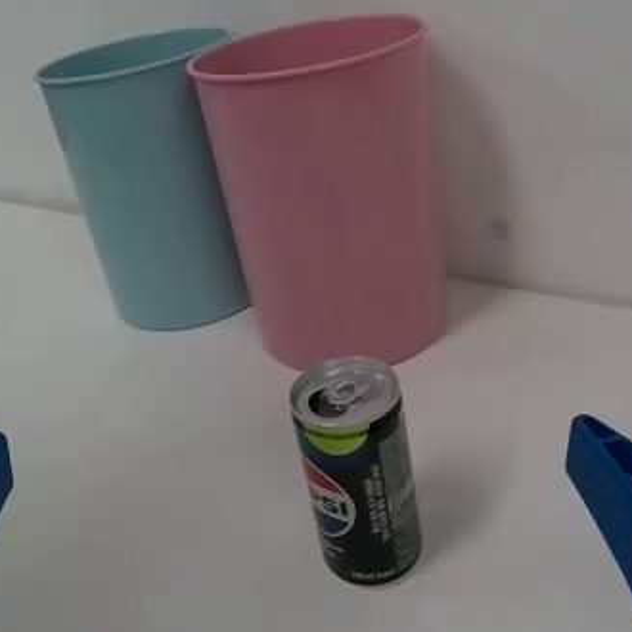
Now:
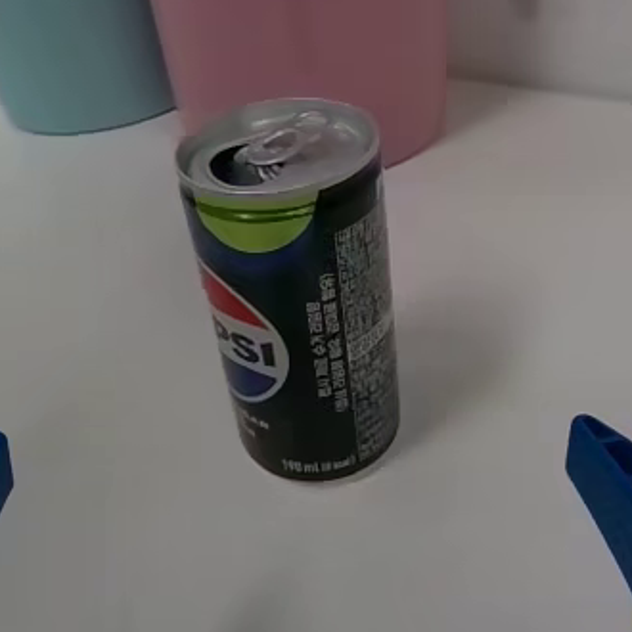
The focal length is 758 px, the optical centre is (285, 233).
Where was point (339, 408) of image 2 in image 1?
[385, 539]
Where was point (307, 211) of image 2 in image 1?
[364, 433]
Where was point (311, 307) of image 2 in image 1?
[366, 482]
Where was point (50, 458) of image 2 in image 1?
[203, 576]
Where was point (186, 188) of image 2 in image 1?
[297, 417]
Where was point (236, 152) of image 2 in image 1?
[321, 393]
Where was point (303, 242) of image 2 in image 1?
[362, 449]
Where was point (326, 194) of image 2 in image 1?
[373, 424]
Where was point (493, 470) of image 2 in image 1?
[480, 574]
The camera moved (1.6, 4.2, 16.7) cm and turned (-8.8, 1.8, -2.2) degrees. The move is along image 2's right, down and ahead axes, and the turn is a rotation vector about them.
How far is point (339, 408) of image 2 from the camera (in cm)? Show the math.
In image 1: (385, 539)
Lens distortion: small
Corrected for the turn = (385, 539) rotated by (8.8, -1.8, 2.2) degrees = (348, 413)
Disparity in x = 348 − 339 = 9 px, too small to triangulate
Depth by eye ≈ 20.9 cm
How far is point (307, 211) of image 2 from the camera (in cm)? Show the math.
In image 1: (364, 433)
Lens distortion: small
Corrected for the turn = (364, 433) rotated by (8.8, -1.8, 2.2) degrees = (333, 314)
Disparity in y = 314 − 211 = 103 px
Pixels from centre = 314 − 233 = 81 px
Depth = (focal length × move down − pixels from centre × move ahead) / disparity = (758 × 4.2 − 81 × 16.7) / 103 = (3183.6 − 1352.7) / 103 = 1830.9 / 103 = 17.8 cm
